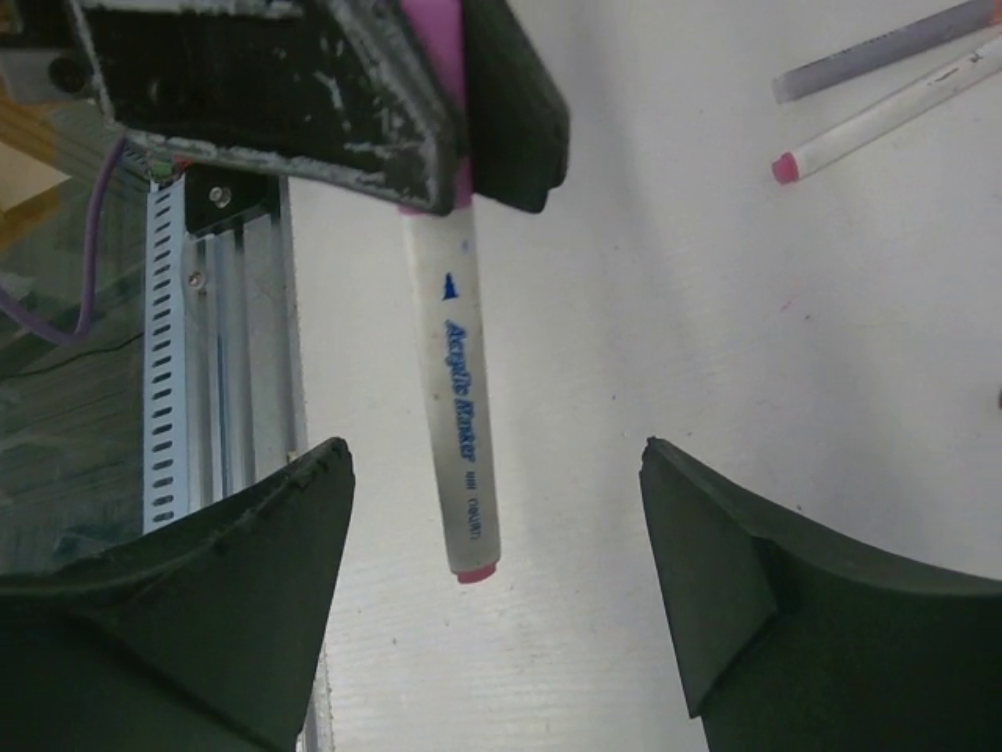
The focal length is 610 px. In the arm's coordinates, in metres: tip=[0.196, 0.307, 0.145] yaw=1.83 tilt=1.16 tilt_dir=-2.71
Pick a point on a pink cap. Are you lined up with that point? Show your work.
Pink cap: pixel (785, 168)
Where the gripper would land, going straight down: (497, 452)
Gap right in the picture ≈ 0.083 m
Gap up in the picture ≈ 0.130 m
Picture right, in the arm's axes = (cos(yaw), sin(yaw)) = (cos(1.83), sin(1.83)) = (-0.256, 0.967)
Picture up, in the arm's axes = (-sin(yaw), cos(yaw)) = (-0.967, -0.256)
Move = gap right × picture right + gap up × picture up = 0.083 × (-0.256, 0.967) + 0.130 × (-0.967, -0.256) = (-0.147, 0.047) m
Target = tip + move = (0.196, 0.307) + (-0.147, 0.047) = (0.049, 0.354) m
Length of the move = √((-0.147)² + 0.047²) = 0.154 m
Lined up (within 0.02 m)? 0.154 ≥ 0.02, so no
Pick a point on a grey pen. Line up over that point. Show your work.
Grey pen: pixel (910, 39)
Where the gripper would land, going straight down: (497, 452)
Gap right in the picture ≈ 0.135 m
Gap up in the picture ≈ 0.176 m
Picture right, in the arm's axes = (cos(yaw), sin(yaw)) = (cos(1.83), sin(1.83)) = (-0.256, 0.967)
Picture up, in the arm's axes = (-sin(yaw), cos(yaw)) = (-0.967, -0.256)
Move = gap right × picture right + gap up × picture up = 0.135 × (-0.256, 0.967) + 0.176 × (-0.967, -0.256) = (-0.205, 0.085) m
Target = tip + move = (0.196, 0.307) + (-0.205, 0.085) = (-0.009, 0.392) m
Length of the move = √((-0.205)² + 0.085²) = 0.222 m
Lined up already (within 0.02 m)? 0.222 ≥ 0.02, so no
